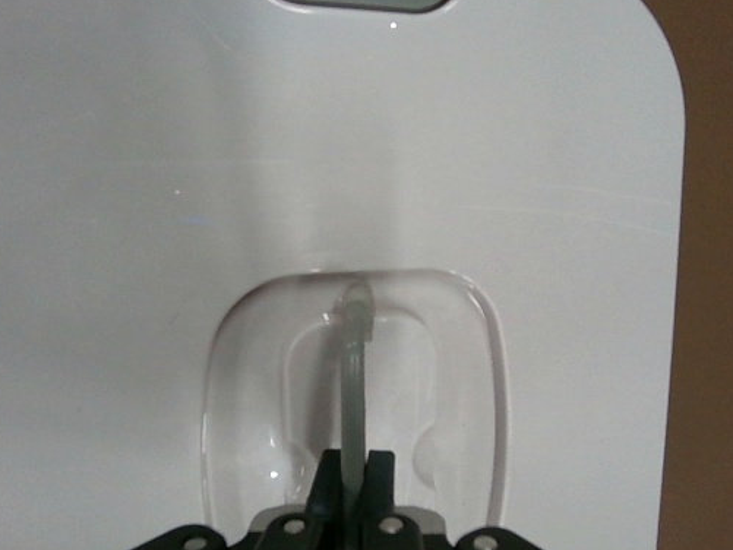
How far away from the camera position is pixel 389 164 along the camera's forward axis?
17.4cm

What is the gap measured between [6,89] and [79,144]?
0.022 meters

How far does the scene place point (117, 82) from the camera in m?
0.164

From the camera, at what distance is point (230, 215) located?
0.548ft

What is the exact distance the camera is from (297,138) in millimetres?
169

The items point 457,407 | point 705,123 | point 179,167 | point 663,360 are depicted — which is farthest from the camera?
point 705,123

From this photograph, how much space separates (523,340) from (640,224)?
2.39 inches

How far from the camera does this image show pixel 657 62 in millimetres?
191

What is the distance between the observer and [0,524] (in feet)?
0.555

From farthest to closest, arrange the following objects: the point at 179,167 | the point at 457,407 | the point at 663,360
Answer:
the point at 663,360, the point at 457,407, the point at 179,167

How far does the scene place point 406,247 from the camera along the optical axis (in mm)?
177

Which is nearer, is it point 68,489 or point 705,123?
point 68,489

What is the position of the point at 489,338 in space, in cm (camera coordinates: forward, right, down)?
(18.5, 4.1, 2.1)

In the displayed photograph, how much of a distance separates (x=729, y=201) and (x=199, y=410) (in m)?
0.373

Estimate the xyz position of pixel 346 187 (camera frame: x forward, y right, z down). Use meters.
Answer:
(0.172, -0.006, -0.026)

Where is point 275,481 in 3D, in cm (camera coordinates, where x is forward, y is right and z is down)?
(17.6, -2.8, 6.5)

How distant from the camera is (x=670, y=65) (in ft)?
0.630

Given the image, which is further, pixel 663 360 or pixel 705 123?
pixel 705 123

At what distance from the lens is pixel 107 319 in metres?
0.165

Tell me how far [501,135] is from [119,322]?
13.0 centimetres

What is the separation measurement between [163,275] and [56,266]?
1.21 inches

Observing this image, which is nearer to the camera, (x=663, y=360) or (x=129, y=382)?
(x=129, y=382)

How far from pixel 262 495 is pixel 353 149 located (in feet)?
0.361
